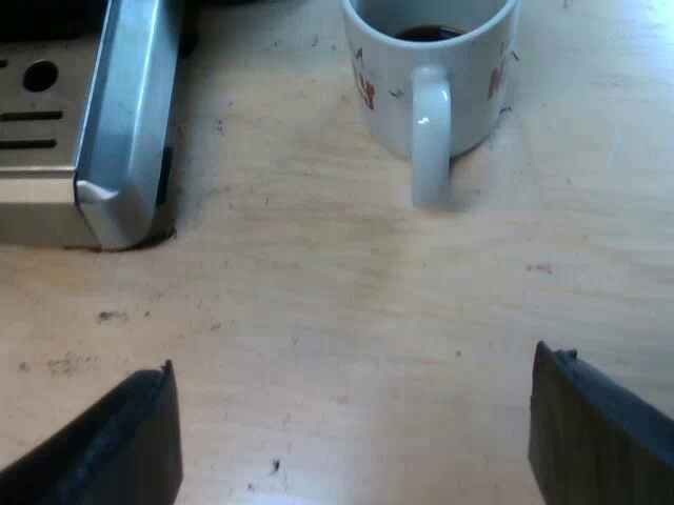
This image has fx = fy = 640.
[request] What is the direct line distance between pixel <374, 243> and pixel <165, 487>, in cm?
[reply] About 25.4 cm, straight-line.
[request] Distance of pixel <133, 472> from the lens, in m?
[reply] The camera is 0.085 m from pixel <133, 472>.
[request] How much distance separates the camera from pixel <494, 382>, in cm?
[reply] Depth: 31.5 cm.
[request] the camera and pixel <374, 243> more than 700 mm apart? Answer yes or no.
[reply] no
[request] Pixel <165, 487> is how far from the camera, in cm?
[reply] Around 10.0 cm.
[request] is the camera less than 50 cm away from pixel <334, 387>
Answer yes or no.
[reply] yes
